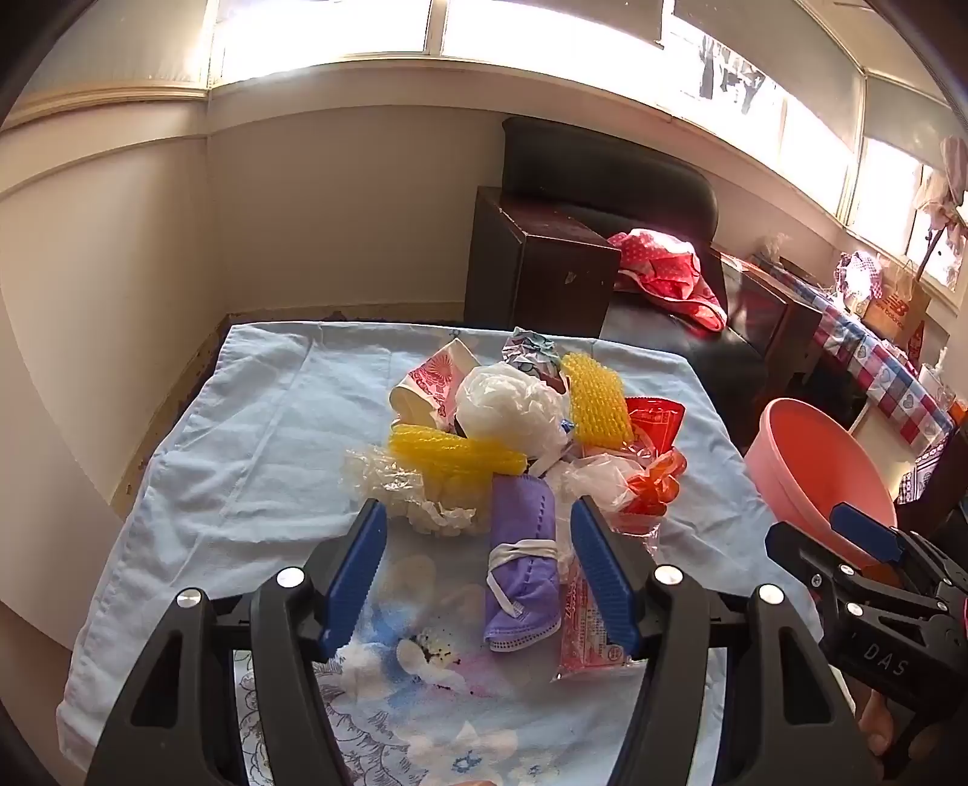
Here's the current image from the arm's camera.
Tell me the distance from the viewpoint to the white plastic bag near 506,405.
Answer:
Roughly 20.4 cm from the viewpoint.
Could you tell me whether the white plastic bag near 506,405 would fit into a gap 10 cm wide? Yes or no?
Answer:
yes
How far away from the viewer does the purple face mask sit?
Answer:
Roughly 16.2 cm.
